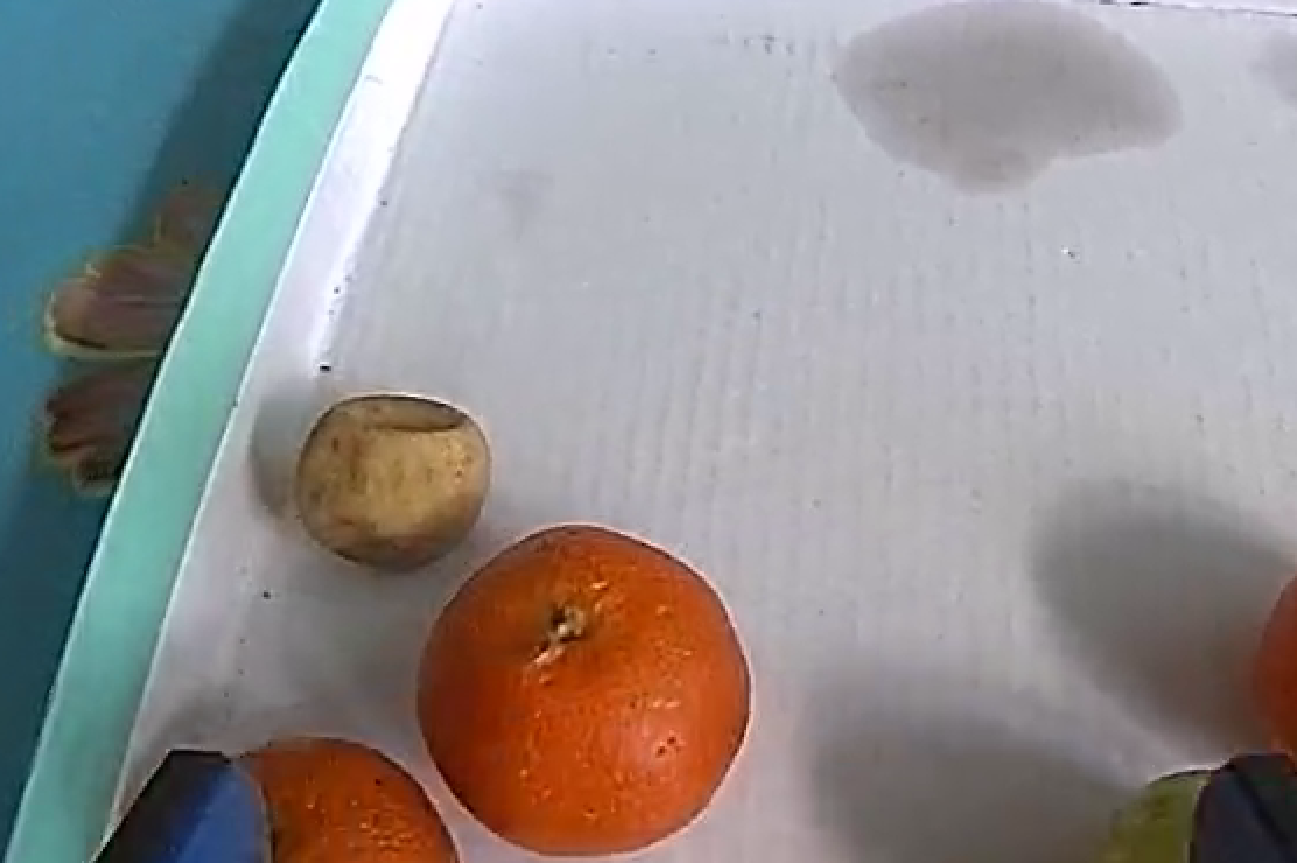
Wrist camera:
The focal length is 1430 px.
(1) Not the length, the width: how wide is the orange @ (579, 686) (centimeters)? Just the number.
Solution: 4
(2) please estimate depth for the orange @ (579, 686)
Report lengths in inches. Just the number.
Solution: 6
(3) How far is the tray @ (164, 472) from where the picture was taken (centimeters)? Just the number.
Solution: 18
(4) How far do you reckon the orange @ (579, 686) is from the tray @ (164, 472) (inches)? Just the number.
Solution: 3
